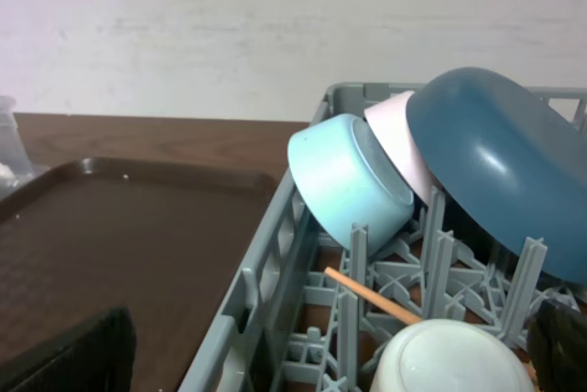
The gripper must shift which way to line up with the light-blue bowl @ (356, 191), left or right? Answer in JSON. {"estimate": "right"}
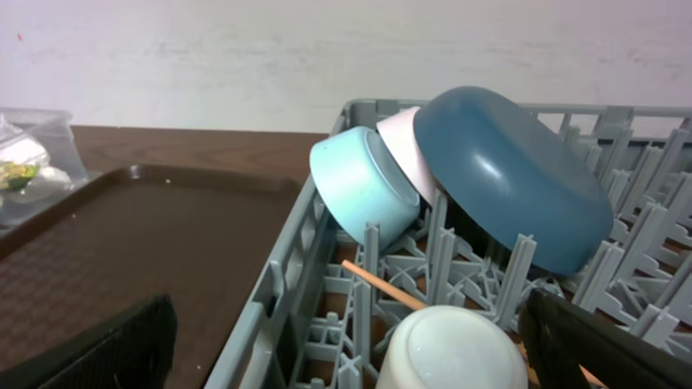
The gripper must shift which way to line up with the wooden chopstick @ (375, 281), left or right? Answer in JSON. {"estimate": "right"}
